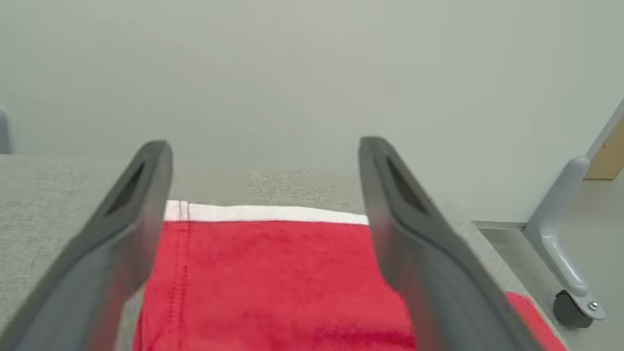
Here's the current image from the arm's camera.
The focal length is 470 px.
sensor-to-spot at (x=368, y=73) distance:
67.6 centimeters
the spot at (x=253, y=149) distance to camera:
70.9 centimeters
the spot at (x=480, y=91) range from camera:
74.7 centimeters
depth reading for the spot at (x=351, y=157):
76.6 centimeters
farther from camera (the spot at (x=120, y=113) vs the spot at (x=213, y=240)):
the spot at (x=120, y=113)
